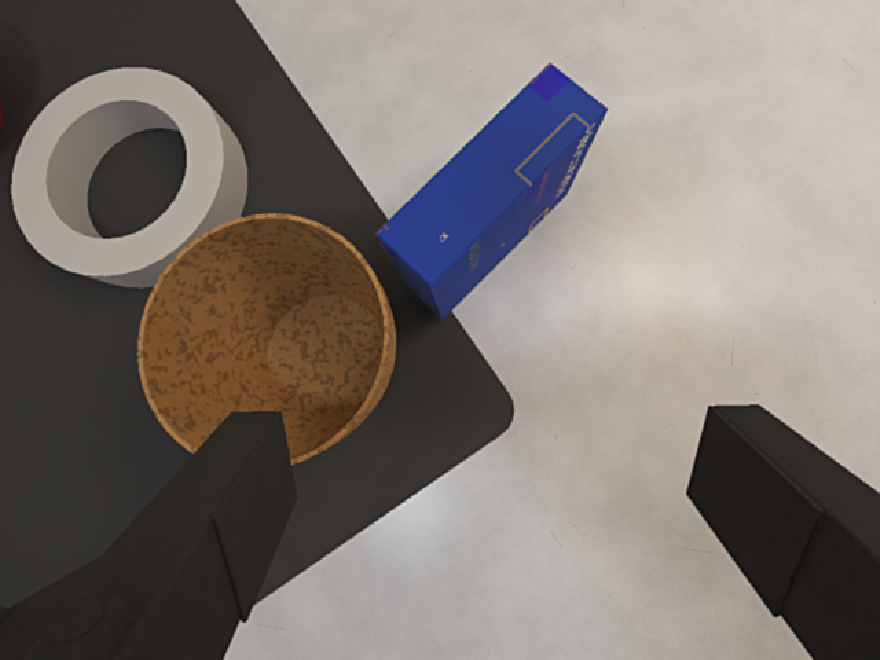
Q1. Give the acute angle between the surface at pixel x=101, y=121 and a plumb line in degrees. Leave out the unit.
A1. 0

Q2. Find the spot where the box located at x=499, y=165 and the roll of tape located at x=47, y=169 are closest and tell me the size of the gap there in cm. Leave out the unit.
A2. 9.9

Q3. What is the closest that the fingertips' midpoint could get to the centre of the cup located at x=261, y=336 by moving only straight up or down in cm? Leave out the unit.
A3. 8.5

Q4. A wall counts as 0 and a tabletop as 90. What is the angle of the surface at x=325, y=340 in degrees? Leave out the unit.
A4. 90

